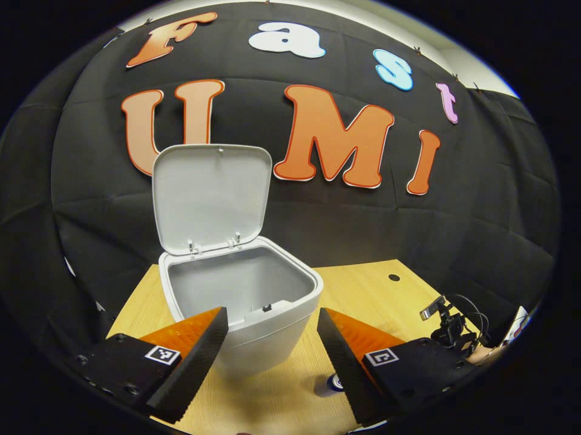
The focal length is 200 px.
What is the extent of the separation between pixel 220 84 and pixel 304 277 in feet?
1.766

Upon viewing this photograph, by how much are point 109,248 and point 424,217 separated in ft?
4.547

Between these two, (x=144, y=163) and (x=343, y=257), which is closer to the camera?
(x=144, y=163)

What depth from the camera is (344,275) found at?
2.581ft

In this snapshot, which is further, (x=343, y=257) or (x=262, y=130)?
(x=343, y=257)

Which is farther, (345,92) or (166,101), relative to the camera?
(345,92)

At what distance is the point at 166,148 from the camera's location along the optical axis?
0.209m

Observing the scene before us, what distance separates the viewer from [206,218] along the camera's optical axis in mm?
312

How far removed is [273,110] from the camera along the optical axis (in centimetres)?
43.5

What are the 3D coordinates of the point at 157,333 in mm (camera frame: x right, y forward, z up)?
(-80, 77, -81)

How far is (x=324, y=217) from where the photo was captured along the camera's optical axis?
65.1 centimetres

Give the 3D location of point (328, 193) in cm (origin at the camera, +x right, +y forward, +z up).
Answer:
(12.2, 60.2, 8.6)

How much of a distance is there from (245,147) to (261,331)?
309 millimetres

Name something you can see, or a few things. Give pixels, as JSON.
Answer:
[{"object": "small clip", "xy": [449, 325]}]

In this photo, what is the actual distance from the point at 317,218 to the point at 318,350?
0.468 m

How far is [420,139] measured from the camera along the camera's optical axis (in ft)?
1.945

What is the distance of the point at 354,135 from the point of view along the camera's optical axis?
0.521m

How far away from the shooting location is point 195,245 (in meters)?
0.321
